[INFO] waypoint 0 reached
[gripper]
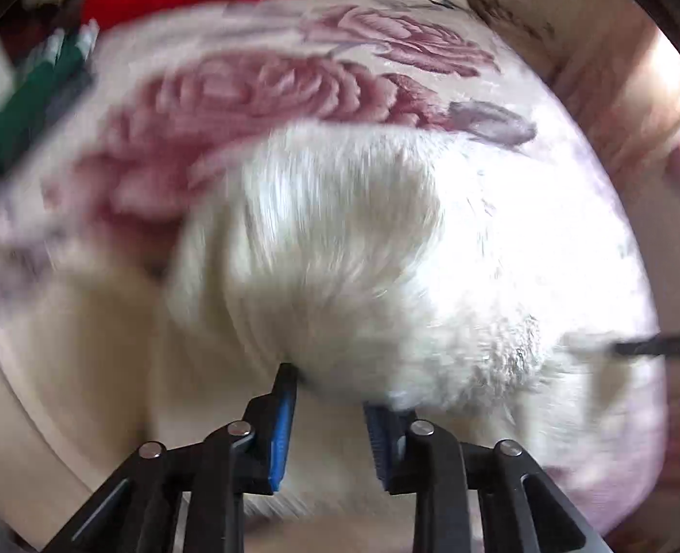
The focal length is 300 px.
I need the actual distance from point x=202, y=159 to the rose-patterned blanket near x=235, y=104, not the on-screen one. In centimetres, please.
10.8
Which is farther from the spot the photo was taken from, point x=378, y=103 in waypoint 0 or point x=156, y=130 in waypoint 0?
point x=378, y=103 in waypoint 0
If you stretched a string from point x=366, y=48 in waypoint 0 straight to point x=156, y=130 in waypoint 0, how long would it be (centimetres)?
41.3
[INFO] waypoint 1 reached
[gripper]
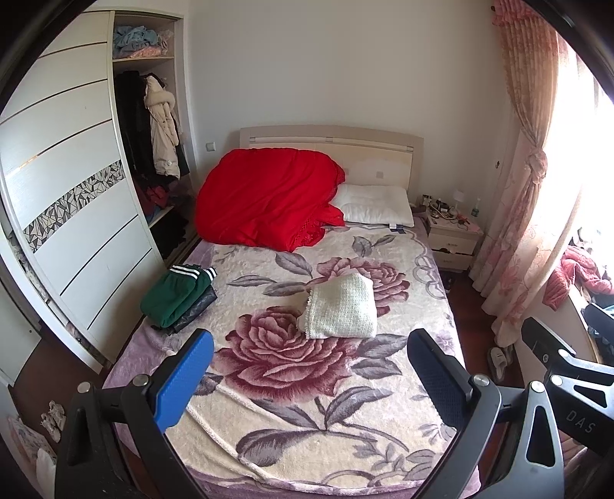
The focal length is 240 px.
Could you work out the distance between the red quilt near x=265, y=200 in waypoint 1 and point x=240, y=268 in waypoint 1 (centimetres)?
39.7
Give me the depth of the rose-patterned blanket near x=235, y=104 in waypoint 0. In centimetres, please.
32.8
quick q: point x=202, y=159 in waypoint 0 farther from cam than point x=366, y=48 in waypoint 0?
no
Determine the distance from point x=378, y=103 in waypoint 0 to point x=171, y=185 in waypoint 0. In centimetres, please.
30.9
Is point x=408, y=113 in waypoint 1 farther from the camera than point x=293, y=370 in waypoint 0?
yes
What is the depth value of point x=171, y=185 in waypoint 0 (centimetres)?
26.5
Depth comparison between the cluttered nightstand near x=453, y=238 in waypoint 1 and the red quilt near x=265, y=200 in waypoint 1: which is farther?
cluttered nightstand
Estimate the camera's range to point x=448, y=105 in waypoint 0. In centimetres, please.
41.3
